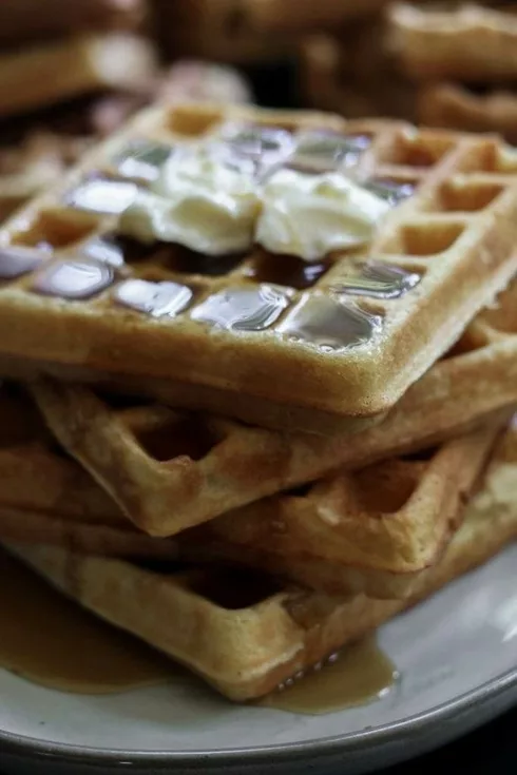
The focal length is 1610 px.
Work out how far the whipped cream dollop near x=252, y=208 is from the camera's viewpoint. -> 40.8 cm
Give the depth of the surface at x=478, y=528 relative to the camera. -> 40.0 cm
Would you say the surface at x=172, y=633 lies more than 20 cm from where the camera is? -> yes
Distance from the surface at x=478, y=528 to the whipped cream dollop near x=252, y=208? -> 9.8 cm
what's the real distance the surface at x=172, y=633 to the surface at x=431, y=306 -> 9.8 cm
